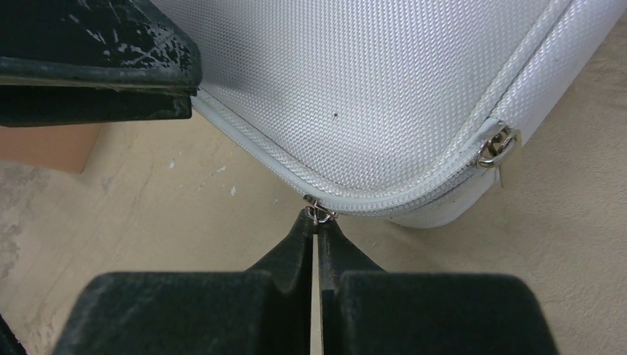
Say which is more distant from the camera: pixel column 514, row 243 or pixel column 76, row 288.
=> pixel column 76, row 288
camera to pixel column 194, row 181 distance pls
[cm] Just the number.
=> 25.6
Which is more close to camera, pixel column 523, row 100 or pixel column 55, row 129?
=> pixel column 523, row 100
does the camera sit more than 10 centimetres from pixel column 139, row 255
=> yep
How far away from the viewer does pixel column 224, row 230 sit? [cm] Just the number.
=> 23.5
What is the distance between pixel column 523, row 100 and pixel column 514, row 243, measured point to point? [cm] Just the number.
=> 9.8
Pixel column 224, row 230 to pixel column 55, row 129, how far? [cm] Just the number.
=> 19.5
